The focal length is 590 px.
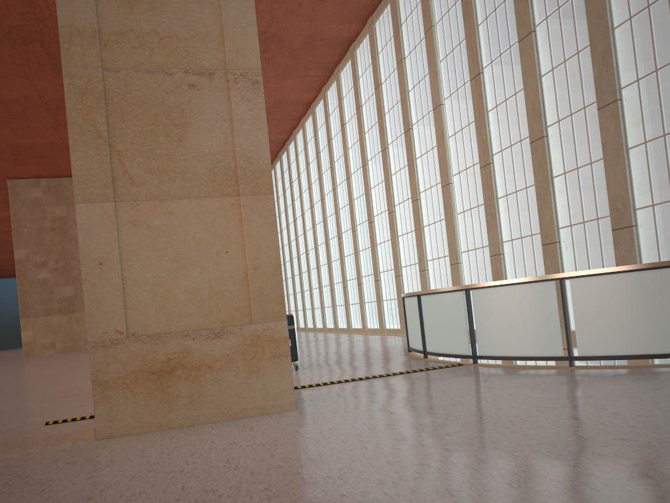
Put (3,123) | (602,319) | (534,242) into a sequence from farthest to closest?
1. (3,123)
2. (534,242)
3. (602,319)

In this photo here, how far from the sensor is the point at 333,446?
6.60 m

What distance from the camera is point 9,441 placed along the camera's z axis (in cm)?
918

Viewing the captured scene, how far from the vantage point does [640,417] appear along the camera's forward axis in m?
6.48

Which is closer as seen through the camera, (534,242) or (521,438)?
(521,438)

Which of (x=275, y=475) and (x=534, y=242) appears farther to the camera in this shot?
(x=534, y=242)

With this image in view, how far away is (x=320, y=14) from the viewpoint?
32674 mm

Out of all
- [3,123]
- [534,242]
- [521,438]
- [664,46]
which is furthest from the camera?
[3,123]

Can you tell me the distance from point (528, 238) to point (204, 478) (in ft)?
57.5

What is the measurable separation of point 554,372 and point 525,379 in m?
0.84

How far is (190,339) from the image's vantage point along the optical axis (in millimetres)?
9089

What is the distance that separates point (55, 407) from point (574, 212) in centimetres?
1563

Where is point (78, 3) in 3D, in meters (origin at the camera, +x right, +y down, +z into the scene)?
(-3.90, -3.75, 9.25)

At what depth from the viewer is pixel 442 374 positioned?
1185 centimetres

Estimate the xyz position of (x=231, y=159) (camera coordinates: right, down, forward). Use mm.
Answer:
(-1663, -1468, 9646)

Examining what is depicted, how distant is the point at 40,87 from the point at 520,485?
40.9 m

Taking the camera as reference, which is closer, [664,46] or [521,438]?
[521,438]

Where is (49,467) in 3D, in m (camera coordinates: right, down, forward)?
(-3.47, 2.63, 7.02)

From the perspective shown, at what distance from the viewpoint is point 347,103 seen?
38.8 m

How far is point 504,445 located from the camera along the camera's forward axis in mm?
5886

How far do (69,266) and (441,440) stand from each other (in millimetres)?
59091

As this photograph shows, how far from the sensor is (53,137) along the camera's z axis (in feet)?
156

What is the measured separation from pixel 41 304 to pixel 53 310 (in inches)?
48.5
